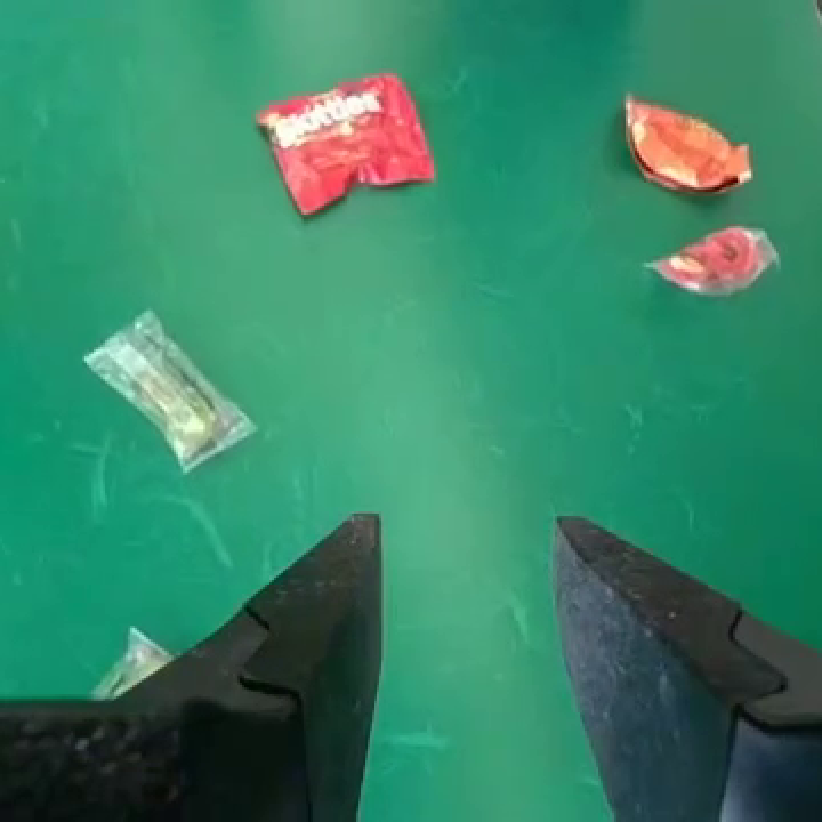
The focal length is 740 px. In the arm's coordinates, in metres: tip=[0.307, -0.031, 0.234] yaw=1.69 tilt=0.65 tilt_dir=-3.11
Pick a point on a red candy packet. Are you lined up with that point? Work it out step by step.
Red candy packet: at (720, 263)
Where the gripper would land if lowered straight down: (394, 615)
Offset right in the image ≈ 0.169 m
Offset up in the image ≈ 0.175 m
Image right, in the arm's axes = (cos(yaw), sin(yaw)) = (cos(1.69), sin(1.69)) = (-0.119, 0.993)
Image up, in the arm's axes = (-sin(yaw), cos(yaw)) = (-0.993, -0.119)
Move = offset right × image right + offset up × image up = 0.169 × (-0.119, 0.993) + 0.175 × (-0.993, -0.119) = (-0.194, 0.147) m
Goal = tip + move = (0.307, -0.031) + (-0.194, 0.147) = (0.113, 0.116) m
Length of the move = √((-0.194)² + 0.147²) = 0.243 m
Lined up (within 0.02 m)? 0.243 ≥ 0.02, so no
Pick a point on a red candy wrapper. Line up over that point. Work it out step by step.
Red candy wrapper: at (343, 133)
Where the gripper would land if lowered straight down: (394, 615)
Offset right in the image ≈ -0.028 m
Offset up in the image ≈ 0.241 m
Image right, in the arm's axes = (cos(yaw), sin(yaw)) = (cos(1.69), sin(1.69)) = (-0.119, 0.993)
Image up, in the arm's axes = (-sin(yaw), cos(yaw)) = (-0.993, -0.119)
Move = offset right × image right + offset up × image up = -0.028 × (-0.119, 0.993) + 0.241 × (-0.993, -0.119) = (-0.236, -0.056) m
Goal = tip + move = (0.307, -0.031) + (-0.236, -0.056) = (0.071, -0.087) m
Length of the move = √((-0.236)² + (-0.056)²) = 0.243 m
Lined up already (within 0.02 m)? 0.243 ≥ 0.02, so no
